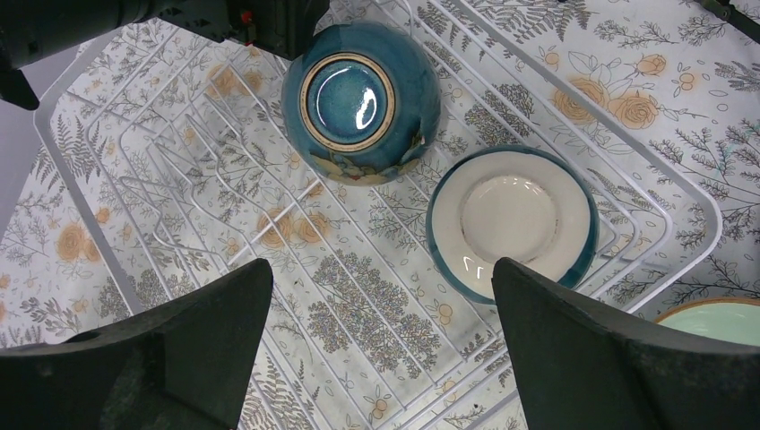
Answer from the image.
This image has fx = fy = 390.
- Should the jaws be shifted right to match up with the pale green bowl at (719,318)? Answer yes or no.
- Yes.
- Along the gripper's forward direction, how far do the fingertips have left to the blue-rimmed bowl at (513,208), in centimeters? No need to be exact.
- 7 centimeters.
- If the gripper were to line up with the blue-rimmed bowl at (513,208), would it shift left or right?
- Right.
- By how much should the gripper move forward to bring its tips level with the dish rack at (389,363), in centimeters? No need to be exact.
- 3 centimeters.
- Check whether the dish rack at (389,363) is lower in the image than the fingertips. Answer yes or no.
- Yes.
